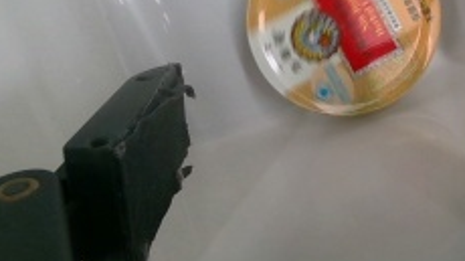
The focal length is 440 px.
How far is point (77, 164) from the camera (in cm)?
6.6
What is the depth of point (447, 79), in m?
0.194
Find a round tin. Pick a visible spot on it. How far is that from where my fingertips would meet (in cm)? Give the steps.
Where the fingertips would meet: at (329, 94), depth ≈ 11.2 cm
Round tin: at (344, 15), depth ≈ 16.0 cm
Ahead = object depth - fingertip depth = 16.0 - 11.2 = 4.8 cm
Right of the fingertips ≈ 0.9 cm
Down from the fingertips ≈ -2.6 cm
Total distance = √(ahead² + right² + down²) = √(4.8² + 0.9² + (-2.6)²) = 5.5 cm
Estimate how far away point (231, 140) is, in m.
0.189
